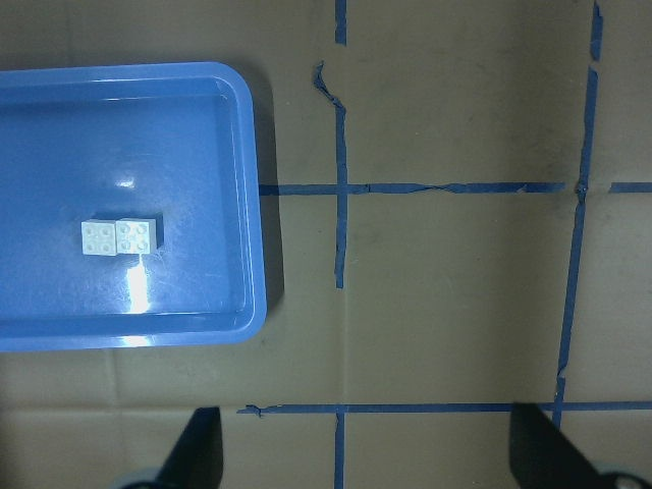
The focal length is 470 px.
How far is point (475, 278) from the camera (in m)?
0.486
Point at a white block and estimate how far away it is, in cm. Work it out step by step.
Location: (98, 233)
Opposite edges: (98, 220), (98, 254)
Size in the image = 254 - 220 = 34 px
Physical size ~ 3.3 cm
Distance from the camera = focal length * physical size / size in the image = 470 * 3.3 / 34 = 45.6 cm
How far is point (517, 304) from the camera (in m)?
0.491
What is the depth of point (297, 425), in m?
0.521
